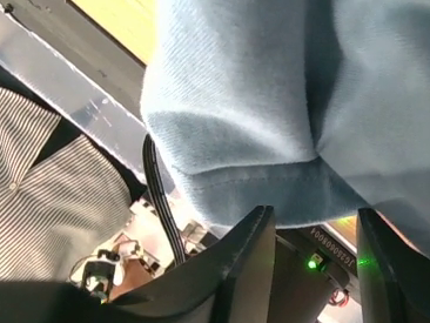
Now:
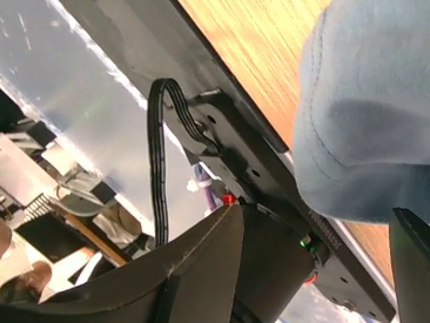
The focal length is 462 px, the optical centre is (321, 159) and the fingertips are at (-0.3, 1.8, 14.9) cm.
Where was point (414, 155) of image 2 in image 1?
[252, 156]
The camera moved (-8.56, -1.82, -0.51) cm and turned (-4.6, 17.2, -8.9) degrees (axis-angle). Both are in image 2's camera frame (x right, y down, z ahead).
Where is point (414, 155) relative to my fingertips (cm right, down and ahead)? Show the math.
Match in image 1: (252, 156)
Lens distortion: small
Without the rotation = (252, 156) rotated by (4.6, -17.2, 8.9) degrees = (103, 93)
Parallax in x = 103 − 414 = -311 px
Pixels from centre = 103 − 321 = -218 px
Depth = (focal length × move right − pixels from centre × move ahead) ÷ parallax = (462 × (-8.56) − (-218) × (-0.51)) ÷ (-311) = (-3954.72 − 111.18) ÷ (-311) = -4065.9 ÷ (-311) = 13.1 cm
Right of the camera = (x − centre x) × depth ÷ focal length = (414 − 321) × 13.1 ÷ 462 = 2.6 cm
Down from the camera = (y − centre y) × depth ÷ focal length = (155 − 159) × 13.1 ÷ 462 = -0.1 cm
From the fingertips = (right, down, depth) − fingertips = (2.6, -0.1, 13.1) − (-0.3, 1.8, 14.9) = (2.9, -1.9, -1.8) cm
Is that point where the fingertips would close? no
